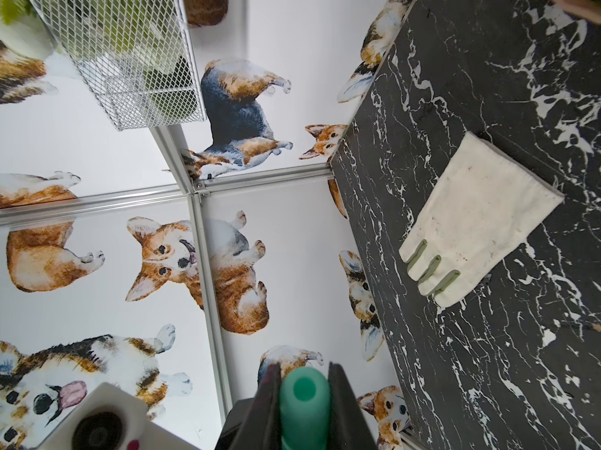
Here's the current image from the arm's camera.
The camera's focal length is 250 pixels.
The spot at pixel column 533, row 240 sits 27.7 cm from the camera.
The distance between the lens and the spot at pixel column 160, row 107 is 32.8 cm.
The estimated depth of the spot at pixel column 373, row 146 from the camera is 56.0 cm.
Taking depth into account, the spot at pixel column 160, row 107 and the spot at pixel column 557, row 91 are 43.8 cm apart.
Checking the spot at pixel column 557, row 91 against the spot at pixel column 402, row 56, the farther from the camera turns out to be the spot at pixel column 402, row 56.
